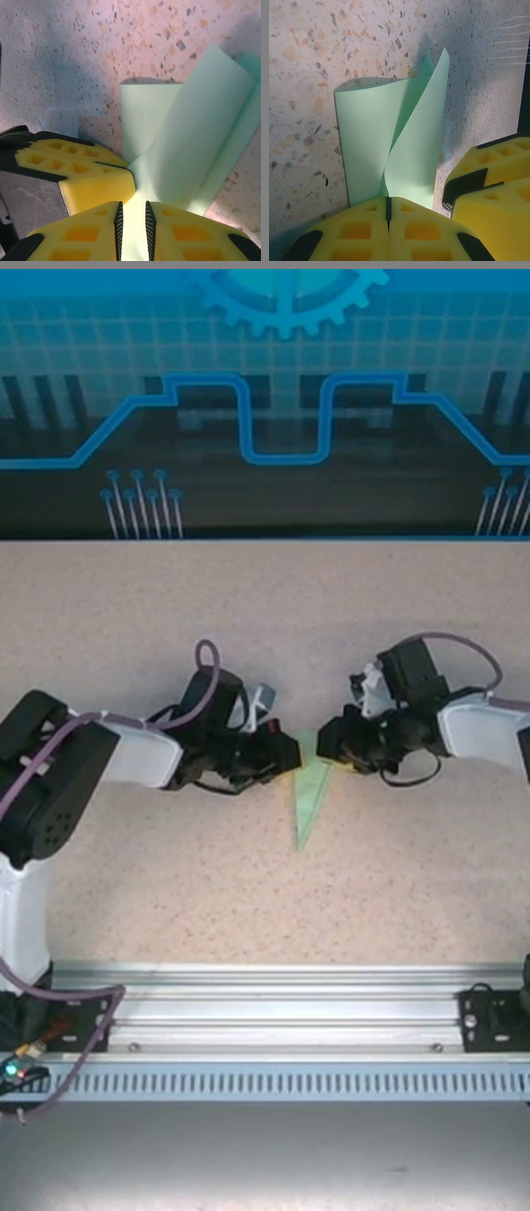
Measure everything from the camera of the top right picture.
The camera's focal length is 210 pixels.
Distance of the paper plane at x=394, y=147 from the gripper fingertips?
1.1 inches
